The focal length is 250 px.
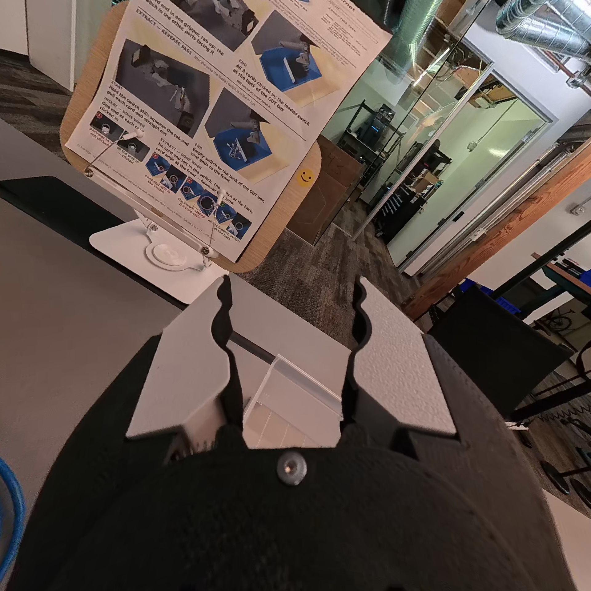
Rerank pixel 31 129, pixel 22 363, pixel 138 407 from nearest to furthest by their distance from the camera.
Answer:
pixel 138 407, pixel 22 363, pixel 31 129

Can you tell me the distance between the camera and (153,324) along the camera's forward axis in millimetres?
400

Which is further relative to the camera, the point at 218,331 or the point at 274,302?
the point at 274,302

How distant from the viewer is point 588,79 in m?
2.497

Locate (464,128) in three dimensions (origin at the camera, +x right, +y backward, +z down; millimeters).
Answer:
(3252, -4777, -3223)

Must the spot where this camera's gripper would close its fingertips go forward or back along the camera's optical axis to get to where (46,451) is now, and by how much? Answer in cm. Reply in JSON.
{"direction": "forward", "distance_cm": 9.4}

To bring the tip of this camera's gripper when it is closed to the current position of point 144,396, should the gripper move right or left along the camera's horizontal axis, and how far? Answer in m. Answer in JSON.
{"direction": "left", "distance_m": 0.040}

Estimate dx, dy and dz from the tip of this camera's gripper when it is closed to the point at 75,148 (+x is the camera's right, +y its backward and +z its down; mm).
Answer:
(-307, -195, -195)

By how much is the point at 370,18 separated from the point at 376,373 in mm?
545

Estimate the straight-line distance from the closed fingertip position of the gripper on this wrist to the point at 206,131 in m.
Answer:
0.317

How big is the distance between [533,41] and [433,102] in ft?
7.940

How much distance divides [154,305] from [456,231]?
4.182 metres

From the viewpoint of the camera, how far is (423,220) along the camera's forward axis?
4.162 metres

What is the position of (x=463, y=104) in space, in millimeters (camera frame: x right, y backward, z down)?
(1968, -2912, -2243)

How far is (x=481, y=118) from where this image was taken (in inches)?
178.11

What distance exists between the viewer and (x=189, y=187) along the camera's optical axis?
366 mm

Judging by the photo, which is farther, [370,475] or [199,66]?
[199,66]

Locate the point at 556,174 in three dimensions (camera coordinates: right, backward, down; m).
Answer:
(2.192, -2.081, -1.017)

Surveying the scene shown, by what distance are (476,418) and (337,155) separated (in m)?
2.706

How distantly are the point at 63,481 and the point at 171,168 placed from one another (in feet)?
1.320

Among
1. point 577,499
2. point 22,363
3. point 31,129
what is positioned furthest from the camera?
point 577,499

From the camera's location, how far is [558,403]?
215.4cm

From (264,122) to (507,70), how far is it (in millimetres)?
3939

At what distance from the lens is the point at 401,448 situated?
6.2cm

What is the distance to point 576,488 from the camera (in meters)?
2.238

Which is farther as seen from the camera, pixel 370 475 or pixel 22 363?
pixel 22 363

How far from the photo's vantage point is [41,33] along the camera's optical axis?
85.65 inches
